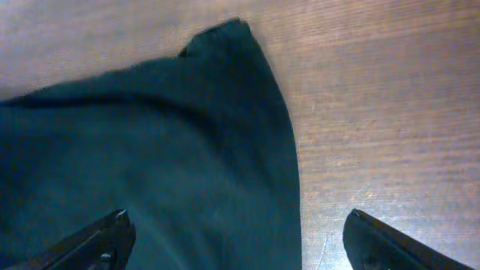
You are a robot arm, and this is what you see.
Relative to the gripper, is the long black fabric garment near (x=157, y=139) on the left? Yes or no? Yes.
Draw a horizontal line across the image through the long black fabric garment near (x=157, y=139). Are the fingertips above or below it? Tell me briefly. In the image, the fingertips are below the long black fabric garment near (x=157, y=139).
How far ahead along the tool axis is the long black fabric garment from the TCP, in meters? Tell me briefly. 0.104 metres from the fingertips.
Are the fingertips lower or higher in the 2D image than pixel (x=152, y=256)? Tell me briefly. The fingertips are higher in the 2D image.
